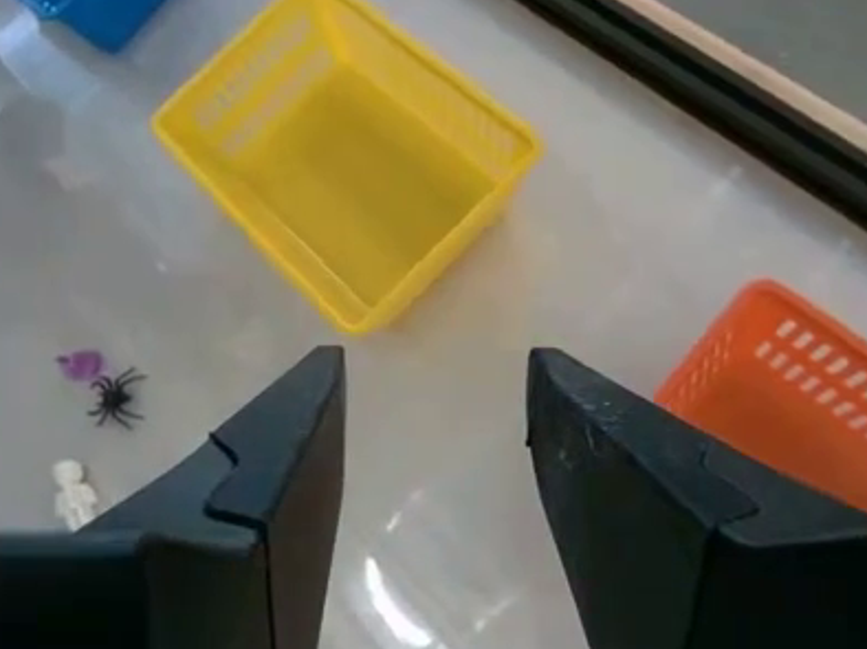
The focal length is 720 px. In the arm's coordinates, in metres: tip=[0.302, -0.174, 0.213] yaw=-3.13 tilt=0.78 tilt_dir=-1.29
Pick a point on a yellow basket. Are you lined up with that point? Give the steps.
Yellow basket: pixel (353, 150)
Spot straight below the gripper: (538, 497)
Offset right in the picture ≈ -0.079 m
Offset up in the picture ≈ 0.171 m
Picture right, in the arm's axes = (cos(yaw), sin(yaw)) = (cos(-3.13), sin(-3.13)) = (-1.000, -0.012)
Picture up, in the arm's axes = (-sin(yaw), cos(yaw)) = (0.012, -1.000)
Move = offset right × picture right + offset up × picture up = -0.079 × (-1.000, -0.012) + 0.171 × (0.012, -1.000) = (0.081, -0.170) m
New position = tip + move = (0.302, -0.174) + (0.081, -0.170) = (0.383, -0.344) m
Distance to move = √(0.081² + (-0.170)²) = 0.188 m
Lined up (within 0.02 m)? 0.188 ≥ 0.02, so no
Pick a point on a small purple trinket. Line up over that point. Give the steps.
Small purple trinket: pixel (84, 361)
Spot straight below the gripper: (538, 497)
Offset right in the picture ≈ -0.224 m
Offset up in the picture ≈ 0.071 m
Picture right, in the arm's axes = (cos(yaw), sin(yaw)) = (cos(-3.13), sin(-3.13)) = (-1.000, -0.012)
Picture up, in the arm's axes = (-sin(yaw), cos(yaw)) = (0.012, -1.000)
Move = offset right × picture right + offset up × picture up = -0.224 × (-1.000, -0.012) + 0.071 × (0.012, -1.000) = (0.225, -0.068) m
New position = tip + move = (0.302, -0.174) + (0.225, -0.068) = (0.527, -0.242) m
Distance to move = √(0.225² + (-0.068)²) = 0.235 m
Lined up before the move (within 0.02 m)? 0.235 ≥ 0.02, so no
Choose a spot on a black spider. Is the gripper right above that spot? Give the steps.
Black spider: pixel (117, 399)
Spot straight below the gripper: (538, 497)
Offset right in the picture ≈ -0.202 m
Offset up in the picture ≈ 0.050 m
Picture right, in the arm's axes = (cos(yaw), sin(yaw)) = (cos(-3.13), sin(-3.13)) = (-1.000, -0.012)
Picture up, in the arm's axes = (-sin(yaw), cos(yaw)) = (0.012, -1.000)
Move = offset right × picture right + offset up × picture up = -0.202 × (-1.000, -0.012) + 0.050 × (0.012, -1.000) = (0.203, -0.048) m
New position = tip + move = (0.302, -0.174) + (0.203, -0.048) = (0.505, -0.222) m
Distance to move = √(0.203² + (-0.048)²) = 0.209 m
Lined up (within 0.02 m)? 0.209 ≥ 0.02, so no
